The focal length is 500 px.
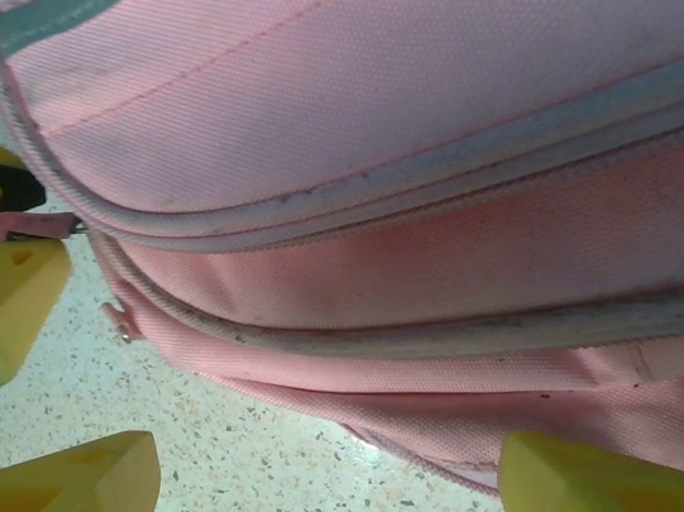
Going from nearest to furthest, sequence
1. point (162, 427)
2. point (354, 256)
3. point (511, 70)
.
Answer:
point (511, 70) < point (354, 256) < point (162, 427)

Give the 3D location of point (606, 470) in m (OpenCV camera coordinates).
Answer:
(0.039, 0.032, 0.073)

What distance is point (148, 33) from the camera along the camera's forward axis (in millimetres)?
91

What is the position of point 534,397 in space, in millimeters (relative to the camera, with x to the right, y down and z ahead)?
(44, 32, 113)

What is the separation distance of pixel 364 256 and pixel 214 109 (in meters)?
0.040

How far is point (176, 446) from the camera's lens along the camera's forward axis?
246 mm

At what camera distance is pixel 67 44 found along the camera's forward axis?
0.319 feet

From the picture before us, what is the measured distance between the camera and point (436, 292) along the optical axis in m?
0.100

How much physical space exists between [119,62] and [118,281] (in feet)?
0.196

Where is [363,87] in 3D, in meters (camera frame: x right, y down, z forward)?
(0.004, -0.028, 0.084)

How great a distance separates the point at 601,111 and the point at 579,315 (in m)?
0.037

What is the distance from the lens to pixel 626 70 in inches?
2.90

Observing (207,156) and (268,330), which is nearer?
(207,156)

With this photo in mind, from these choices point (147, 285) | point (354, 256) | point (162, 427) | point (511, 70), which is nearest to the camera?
point (511, 70)

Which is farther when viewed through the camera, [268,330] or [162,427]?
[162,427]

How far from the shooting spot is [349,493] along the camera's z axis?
8.26 inches

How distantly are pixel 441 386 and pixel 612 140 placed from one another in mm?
62

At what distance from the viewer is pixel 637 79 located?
7.4 cm

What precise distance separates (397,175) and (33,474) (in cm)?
7.4

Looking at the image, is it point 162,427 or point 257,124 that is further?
point 162,427

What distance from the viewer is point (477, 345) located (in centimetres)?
10.1

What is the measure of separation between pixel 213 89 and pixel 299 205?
26 millimetres

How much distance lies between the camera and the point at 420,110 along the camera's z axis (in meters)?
0.083
